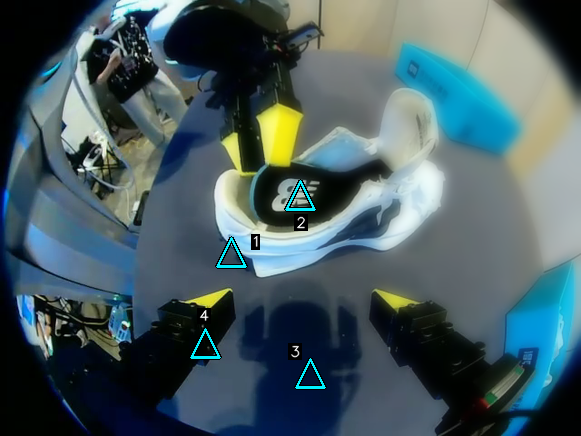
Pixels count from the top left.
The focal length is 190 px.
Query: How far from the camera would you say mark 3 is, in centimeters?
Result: 17.0 cm
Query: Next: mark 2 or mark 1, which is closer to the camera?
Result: Mark 2
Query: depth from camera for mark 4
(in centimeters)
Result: 6.1 cm
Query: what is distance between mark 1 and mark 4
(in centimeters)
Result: 17.3 cm
